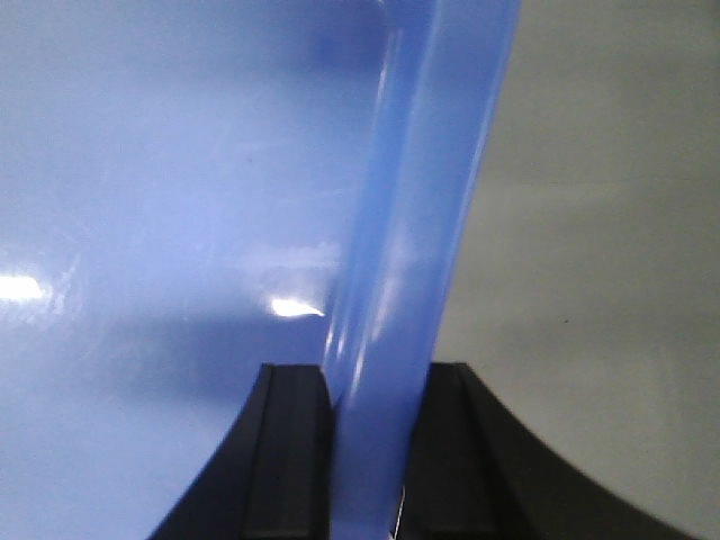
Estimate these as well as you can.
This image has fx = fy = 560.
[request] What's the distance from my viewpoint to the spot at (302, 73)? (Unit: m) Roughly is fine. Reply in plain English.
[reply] Looking through the camera, the spot at (302, 73) is about 0.15 meters away.
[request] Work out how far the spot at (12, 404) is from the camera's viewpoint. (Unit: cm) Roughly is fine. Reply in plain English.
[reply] The estimated depth of the spot at (12, 404) from the camera is 15 centimeters.
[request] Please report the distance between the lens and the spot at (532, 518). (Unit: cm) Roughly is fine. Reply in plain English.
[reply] Along the camera's viewing axis, the spot at (532, 518) is 6 centimeters out.
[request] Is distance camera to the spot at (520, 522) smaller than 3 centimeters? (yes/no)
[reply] No.
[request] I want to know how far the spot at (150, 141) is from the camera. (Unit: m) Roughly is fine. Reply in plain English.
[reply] From the viewpoint of this photo, the spot at (150, 141) is 0.15 meters away.
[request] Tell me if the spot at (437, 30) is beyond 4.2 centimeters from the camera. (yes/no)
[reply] Yes.
